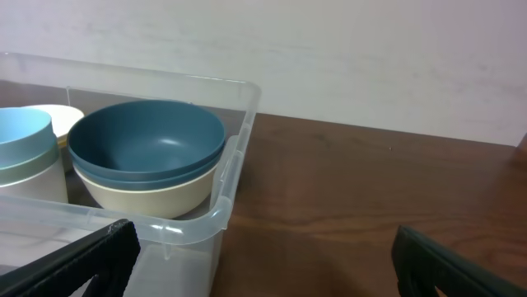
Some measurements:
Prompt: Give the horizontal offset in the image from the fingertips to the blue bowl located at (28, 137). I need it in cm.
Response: 19.8 centimetres left.

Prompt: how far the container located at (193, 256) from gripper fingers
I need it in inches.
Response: 8.5 inches.

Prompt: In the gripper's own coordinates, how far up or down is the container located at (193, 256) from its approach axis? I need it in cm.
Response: 15.1 centimetres down.

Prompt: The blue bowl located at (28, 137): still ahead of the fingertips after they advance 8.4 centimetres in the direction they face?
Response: Yes.

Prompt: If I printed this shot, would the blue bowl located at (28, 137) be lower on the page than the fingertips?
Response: No.

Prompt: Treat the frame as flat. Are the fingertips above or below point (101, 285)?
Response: Above.

